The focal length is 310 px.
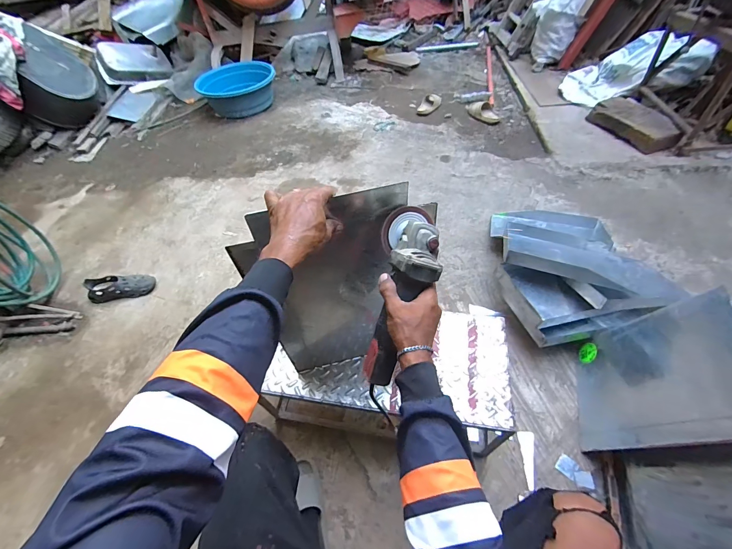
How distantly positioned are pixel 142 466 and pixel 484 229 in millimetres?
1542

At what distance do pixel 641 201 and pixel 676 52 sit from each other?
3.162 feet

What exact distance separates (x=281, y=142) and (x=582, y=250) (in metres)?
1.977

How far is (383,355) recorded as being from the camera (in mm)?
491

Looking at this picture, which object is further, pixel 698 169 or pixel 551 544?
pixel 698 169

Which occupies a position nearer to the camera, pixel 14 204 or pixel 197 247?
pixel 197 247

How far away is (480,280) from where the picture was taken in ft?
4.412

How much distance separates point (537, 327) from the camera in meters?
1.032

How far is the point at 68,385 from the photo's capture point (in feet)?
3.871

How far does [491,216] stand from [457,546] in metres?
1.488

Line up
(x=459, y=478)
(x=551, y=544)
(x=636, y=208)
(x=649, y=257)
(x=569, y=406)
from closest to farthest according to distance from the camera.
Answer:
(x=459, y=478)
(x=551, y=544)
(x=569, y=406)
(x=649, y=257)
(x=636, y=208)

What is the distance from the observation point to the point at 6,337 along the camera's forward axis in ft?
4.218

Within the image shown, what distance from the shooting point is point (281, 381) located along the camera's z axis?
82.6 centimetres

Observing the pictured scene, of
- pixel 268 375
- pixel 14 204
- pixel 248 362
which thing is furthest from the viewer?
pixel 14 204

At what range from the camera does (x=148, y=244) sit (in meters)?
1.682

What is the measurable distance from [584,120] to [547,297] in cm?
151.8

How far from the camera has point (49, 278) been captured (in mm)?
1528

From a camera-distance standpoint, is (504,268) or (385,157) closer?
(504,268)

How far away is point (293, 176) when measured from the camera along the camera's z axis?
195.2 cm

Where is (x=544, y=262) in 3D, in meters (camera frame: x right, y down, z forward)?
(0.650, -0.042, 1.144)

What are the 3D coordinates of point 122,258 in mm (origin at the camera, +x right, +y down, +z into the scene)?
(-1264, -83, 1633)

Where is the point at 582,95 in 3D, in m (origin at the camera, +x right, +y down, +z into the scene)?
(1.465, -1.215, 2.127)

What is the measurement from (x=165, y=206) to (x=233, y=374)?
6.597 feet
